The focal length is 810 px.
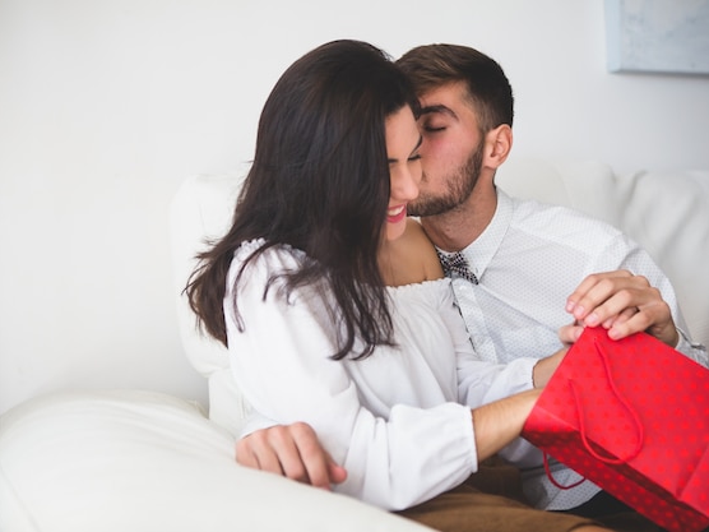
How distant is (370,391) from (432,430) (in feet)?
0.47

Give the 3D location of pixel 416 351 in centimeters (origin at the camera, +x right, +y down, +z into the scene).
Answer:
(9, 12, 111)

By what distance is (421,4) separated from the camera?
1844 millimetres

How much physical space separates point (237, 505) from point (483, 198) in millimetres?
864

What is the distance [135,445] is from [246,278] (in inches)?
9.4

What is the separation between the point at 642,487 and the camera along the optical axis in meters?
0.95

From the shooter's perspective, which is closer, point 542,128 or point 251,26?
point 251,26

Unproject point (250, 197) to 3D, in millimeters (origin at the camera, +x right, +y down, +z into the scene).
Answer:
(-138, -91, 1074)

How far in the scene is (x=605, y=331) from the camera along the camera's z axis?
104cm

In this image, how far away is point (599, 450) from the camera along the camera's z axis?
0.92 meters

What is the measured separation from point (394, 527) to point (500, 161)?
910mm

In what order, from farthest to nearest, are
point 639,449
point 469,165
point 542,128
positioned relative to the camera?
point 542,128
point 469,165
point 639,449

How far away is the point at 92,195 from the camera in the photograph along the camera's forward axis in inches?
59.5

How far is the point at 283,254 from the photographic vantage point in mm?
1031

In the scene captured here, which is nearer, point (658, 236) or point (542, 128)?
point (658, 236)

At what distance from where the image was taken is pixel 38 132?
1.46 metres

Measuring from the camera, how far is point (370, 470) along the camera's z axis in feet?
3.02

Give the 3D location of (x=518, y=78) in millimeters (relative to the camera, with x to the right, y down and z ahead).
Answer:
(405, -464, 1992)

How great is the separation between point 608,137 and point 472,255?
2.93ft

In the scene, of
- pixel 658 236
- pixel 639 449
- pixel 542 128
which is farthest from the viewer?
pixel 542 128

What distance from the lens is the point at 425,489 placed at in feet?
2.98

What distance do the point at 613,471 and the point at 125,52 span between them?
44.6 inches

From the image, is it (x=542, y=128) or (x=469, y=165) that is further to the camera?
(x=542, y=128)
